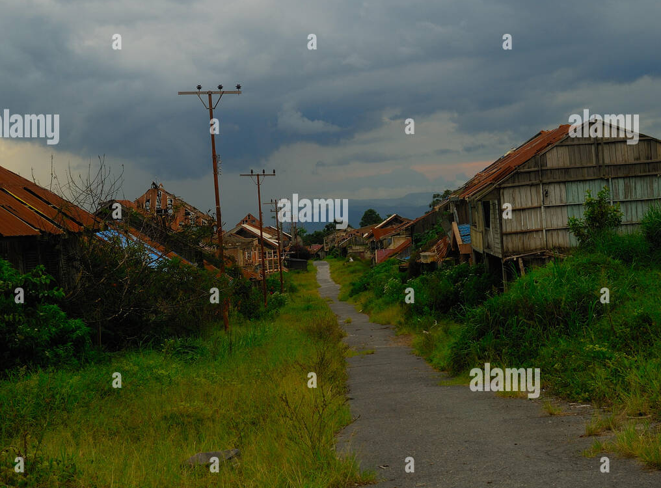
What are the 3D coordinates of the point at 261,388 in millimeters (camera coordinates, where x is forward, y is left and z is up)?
(11892, 1252, -2600)

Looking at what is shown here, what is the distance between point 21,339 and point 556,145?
16907 mm

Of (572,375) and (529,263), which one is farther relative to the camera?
(529,263)

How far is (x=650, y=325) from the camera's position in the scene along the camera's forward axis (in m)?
11.6

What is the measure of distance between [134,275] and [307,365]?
4807 millimetres

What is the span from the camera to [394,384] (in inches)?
558

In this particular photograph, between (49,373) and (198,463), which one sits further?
(49,373)

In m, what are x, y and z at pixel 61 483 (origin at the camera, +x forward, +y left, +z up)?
(6.43, 2.64, -2.35)

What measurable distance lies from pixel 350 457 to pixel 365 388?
21.7 ft

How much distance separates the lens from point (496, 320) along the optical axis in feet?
47.4

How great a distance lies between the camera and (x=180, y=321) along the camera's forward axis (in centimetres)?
1814

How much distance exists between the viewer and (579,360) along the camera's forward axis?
1138 centimetres

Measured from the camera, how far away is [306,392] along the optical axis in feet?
38.1

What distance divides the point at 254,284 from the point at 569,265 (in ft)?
75.1

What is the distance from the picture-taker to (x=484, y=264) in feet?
84.3

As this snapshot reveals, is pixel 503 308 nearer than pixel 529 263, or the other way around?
pixel 503 308

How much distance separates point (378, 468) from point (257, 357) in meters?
8.95

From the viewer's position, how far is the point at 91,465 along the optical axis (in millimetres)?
6965

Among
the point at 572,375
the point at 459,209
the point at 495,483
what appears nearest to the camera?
the point at 495,483

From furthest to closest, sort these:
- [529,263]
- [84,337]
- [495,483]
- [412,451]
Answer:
[529,263], [84,337], [412,451], [495,483]

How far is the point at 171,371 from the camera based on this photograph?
12.8 metres

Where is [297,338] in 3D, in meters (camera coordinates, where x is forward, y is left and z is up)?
(20.30, 1.01, -2.91)

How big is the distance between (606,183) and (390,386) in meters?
12.0
